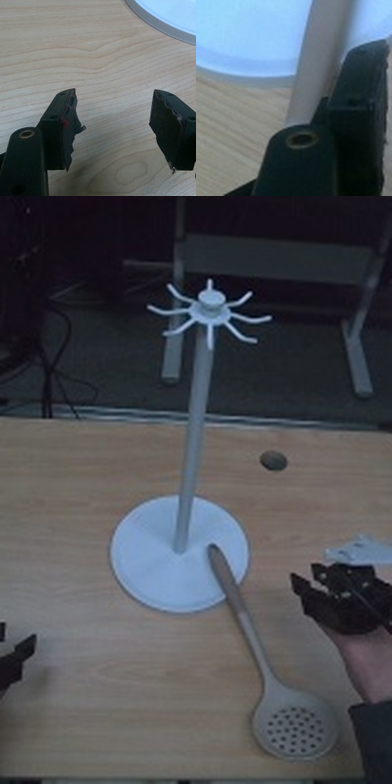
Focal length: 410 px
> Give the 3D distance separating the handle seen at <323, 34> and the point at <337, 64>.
1.8 cm
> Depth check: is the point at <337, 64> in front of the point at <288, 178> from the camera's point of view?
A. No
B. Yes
A.
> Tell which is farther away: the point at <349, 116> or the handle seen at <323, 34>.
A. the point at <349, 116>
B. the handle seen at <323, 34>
B.
